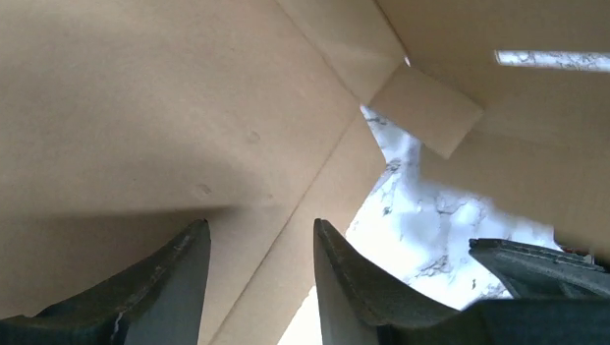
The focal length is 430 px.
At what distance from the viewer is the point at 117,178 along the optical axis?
127mm

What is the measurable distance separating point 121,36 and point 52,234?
61 millimetres

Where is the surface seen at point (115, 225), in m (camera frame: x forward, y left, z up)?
(0.131, 0.060, -0.017)

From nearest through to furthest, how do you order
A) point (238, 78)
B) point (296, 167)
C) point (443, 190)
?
point (238, 78) < point (296, 167) < point (443, 190)

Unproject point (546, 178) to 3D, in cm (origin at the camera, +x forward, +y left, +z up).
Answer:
(17.3, -9.5, -0.2)

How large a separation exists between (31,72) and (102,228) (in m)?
0.050

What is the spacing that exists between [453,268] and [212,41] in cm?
22.2

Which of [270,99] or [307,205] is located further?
[307,205]

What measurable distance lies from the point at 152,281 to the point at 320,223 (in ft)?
0.206

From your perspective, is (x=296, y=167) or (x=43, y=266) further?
(x=296, y=167)

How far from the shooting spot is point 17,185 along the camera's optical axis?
11.0 cm

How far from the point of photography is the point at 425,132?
17.7 centimetres

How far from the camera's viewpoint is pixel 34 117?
0.109 metres

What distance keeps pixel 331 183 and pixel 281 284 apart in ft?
0.160

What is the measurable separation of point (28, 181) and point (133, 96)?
3.7 centimetres

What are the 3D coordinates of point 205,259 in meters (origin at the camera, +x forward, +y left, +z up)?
(0.137, 0.032, -0.028)

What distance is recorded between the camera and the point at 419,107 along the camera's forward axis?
0.181 meters

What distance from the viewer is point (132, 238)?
13.6cm

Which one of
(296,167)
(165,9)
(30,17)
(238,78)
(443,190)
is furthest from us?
(443,190)

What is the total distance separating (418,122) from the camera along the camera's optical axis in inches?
7.05

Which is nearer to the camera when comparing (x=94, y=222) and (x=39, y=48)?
(x=39, y=48)

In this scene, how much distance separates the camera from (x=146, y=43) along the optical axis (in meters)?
0.123

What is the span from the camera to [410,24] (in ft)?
0.544
